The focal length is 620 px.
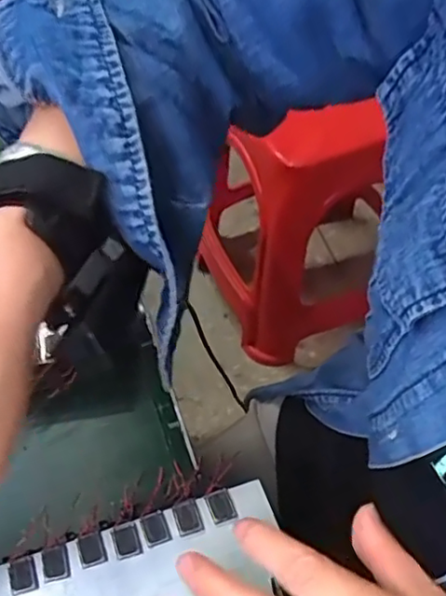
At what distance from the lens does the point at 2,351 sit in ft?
0.790

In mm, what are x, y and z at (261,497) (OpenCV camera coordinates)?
(20, 104, 310)

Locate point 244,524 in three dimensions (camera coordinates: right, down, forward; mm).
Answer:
(10, 101, 263)

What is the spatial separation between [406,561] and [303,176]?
0.804m

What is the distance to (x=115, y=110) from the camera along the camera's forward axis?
0.921 ft

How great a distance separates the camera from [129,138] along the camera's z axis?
281 millimetres

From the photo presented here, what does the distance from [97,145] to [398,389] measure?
16.8 cm

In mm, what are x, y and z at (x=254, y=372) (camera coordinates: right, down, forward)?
(62, 156, 1238)

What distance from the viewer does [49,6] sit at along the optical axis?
31.5cm

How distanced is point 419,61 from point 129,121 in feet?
0.394

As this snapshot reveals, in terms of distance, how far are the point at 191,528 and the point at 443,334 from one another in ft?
0.492

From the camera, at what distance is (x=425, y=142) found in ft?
0.907

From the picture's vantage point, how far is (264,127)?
409 millimetres

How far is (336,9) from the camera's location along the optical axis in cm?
29.2

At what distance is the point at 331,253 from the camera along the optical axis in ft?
4.744

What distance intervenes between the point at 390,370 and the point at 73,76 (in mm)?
187

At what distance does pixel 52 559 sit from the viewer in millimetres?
286
